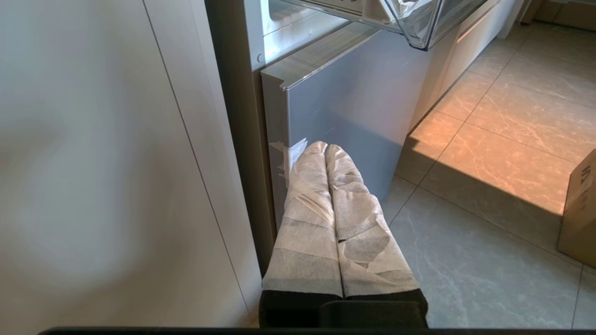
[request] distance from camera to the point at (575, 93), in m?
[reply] Roughly 1.83 m.
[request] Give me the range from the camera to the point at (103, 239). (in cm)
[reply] I'd say 37 cm.
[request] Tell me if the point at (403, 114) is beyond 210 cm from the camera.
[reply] no
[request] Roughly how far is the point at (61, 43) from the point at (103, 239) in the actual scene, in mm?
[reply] ~228 mm
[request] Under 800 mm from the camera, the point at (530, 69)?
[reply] no
